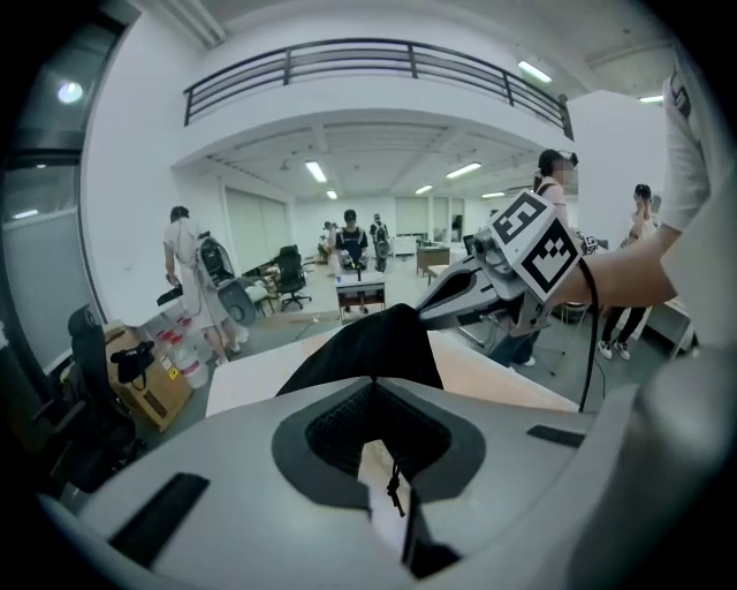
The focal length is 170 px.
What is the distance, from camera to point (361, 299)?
229.1 cm

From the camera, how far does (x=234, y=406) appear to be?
0.305 meters

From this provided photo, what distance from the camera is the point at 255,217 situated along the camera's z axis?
11.775ft

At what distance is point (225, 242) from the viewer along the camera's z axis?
2.459m

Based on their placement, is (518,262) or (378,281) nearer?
(518,262)

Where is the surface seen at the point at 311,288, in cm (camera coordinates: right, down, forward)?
(-151.7, -9.1, 419.1)

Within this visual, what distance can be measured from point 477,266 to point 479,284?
2.9 cm

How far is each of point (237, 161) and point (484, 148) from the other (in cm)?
454.9

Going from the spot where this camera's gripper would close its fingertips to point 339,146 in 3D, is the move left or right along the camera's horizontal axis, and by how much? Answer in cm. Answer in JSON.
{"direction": "left", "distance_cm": 59.9}

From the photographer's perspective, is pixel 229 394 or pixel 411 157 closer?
pixel 229 394

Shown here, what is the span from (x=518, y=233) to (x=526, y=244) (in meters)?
0.021

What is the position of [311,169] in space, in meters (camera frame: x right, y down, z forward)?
(-1.114, -2.235, 2.703)

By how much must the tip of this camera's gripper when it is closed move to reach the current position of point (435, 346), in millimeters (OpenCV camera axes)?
(182, 109, 385)

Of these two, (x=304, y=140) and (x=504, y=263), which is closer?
(x=504, y=263)

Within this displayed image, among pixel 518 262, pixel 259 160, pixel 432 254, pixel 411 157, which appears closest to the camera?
pixel 518 262

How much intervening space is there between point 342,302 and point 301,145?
2678 millimetres

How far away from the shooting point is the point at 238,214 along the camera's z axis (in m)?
2.950

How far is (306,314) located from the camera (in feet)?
9.603

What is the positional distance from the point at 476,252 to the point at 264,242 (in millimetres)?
5054

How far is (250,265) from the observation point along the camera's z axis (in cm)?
345.3

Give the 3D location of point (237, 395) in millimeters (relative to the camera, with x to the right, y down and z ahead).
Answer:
(-338, 260, 334)

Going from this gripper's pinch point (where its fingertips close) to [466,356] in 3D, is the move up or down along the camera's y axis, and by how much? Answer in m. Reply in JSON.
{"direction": "down", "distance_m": 0.127}

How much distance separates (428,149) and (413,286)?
9.520 feet

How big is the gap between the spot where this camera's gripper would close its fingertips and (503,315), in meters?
0.166

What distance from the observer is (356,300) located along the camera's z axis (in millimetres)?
2271

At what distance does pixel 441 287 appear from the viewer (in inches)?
8.55

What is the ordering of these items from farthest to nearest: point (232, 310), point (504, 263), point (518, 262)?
1. point (232, 310)
2. point (504, 263)
3. point (518, 262)
